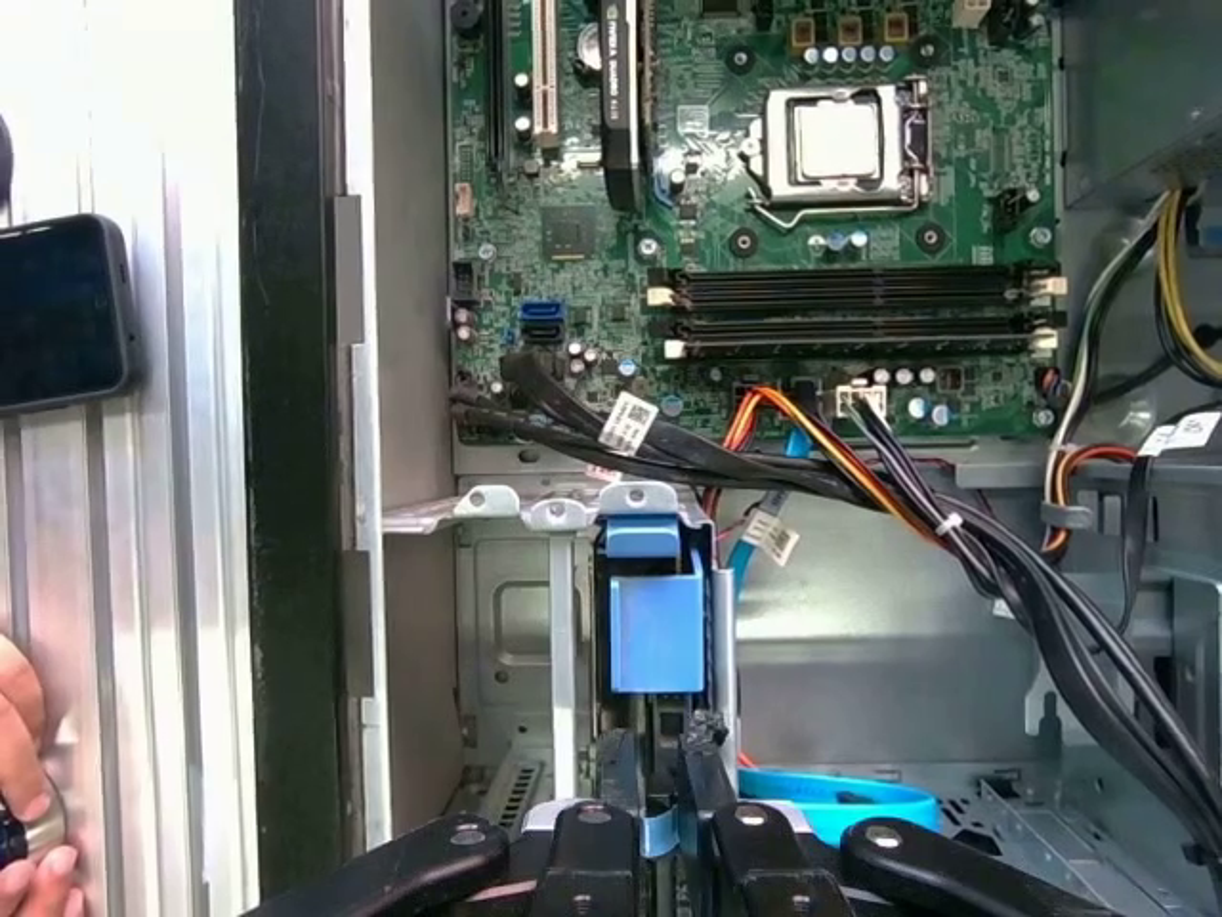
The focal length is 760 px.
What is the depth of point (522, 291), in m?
0.312
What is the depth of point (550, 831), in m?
0.111
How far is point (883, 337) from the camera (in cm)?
29.3
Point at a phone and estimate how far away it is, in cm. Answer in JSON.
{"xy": [69, 342], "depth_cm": 32.6}
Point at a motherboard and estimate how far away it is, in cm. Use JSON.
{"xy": [718, 199], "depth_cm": 30.8}
